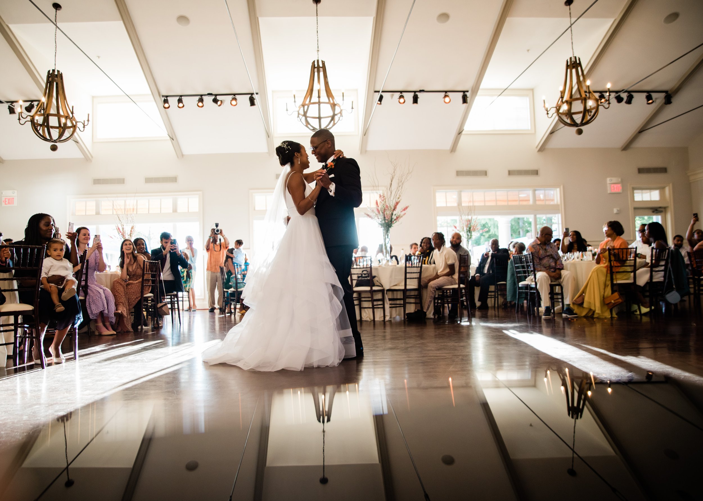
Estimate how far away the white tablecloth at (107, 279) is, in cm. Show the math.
Opposite edges: (95, 276), (119, 276)
Real size ≈ 32.7 cm
Apparent size = 119 - 95 = 24 px
Focal length ≈ 440 px
Distance from the camera = focal length * real size / apparent size = 440 * 32.7 / 24 = 599.5 cm
